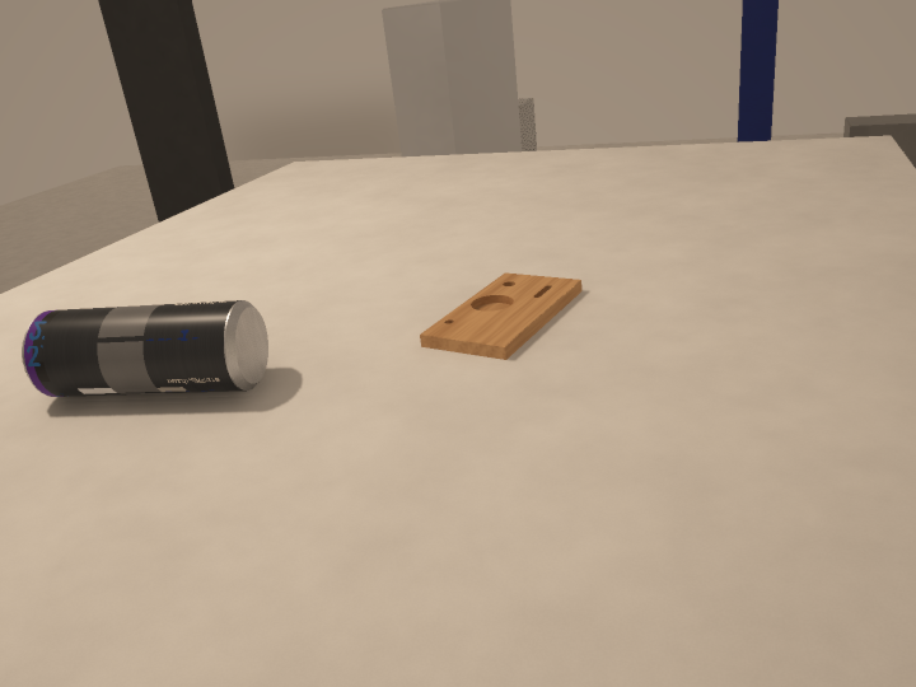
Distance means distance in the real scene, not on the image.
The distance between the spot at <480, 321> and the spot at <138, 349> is 0.20 m.
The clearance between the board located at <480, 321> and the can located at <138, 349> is 0.09 m.
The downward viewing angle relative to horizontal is 24°.
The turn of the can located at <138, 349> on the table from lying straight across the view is 8°.
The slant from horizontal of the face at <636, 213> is 0°.
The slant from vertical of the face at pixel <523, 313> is 90°.
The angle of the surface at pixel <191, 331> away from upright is 45°.
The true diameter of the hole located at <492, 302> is 0.03 m.
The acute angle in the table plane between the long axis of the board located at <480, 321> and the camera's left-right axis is 59°.
